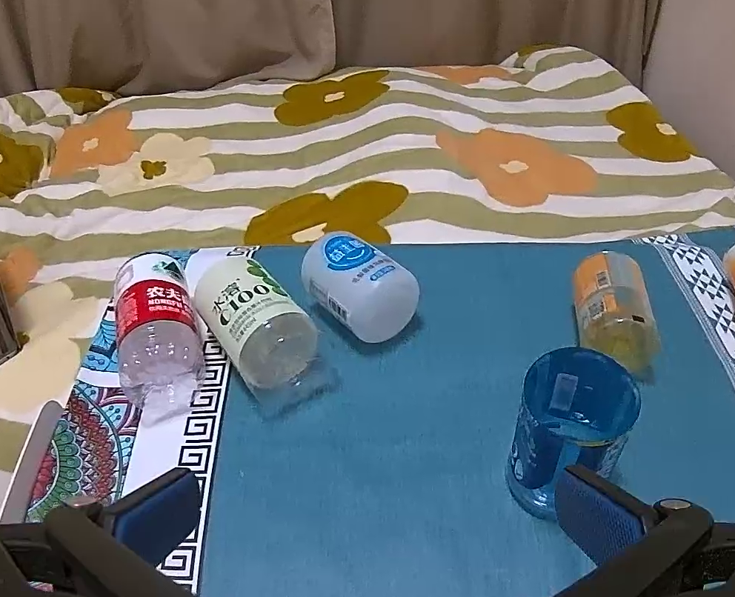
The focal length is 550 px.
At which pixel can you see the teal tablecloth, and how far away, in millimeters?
(389, 463), 342 millimeters

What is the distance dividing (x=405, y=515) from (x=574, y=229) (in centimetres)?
59.3

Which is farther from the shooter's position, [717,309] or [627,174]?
[627,174]

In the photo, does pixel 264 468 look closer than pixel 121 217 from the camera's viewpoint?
Yes

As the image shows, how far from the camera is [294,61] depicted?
1.37 meters

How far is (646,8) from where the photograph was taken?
1.19 meters

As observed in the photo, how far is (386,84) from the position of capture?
1181 mm

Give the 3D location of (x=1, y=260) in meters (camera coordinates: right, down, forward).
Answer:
(-0.670, -0.085, 0.853)

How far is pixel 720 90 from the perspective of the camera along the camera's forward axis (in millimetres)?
997

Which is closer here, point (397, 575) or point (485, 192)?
point (397, 575)

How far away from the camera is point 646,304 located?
36.8 cm

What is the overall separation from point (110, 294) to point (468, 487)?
0.63 m

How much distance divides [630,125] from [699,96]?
0.26 meters

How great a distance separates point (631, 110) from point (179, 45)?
1.21 m

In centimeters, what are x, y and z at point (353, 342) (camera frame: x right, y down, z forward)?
(-1.1, 3.4, 42.2)

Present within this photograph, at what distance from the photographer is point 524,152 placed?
0.96 m

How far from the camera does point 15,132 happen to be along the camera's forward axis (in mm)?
1159

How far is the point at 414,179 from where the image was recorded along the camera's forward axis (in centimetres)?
86.7
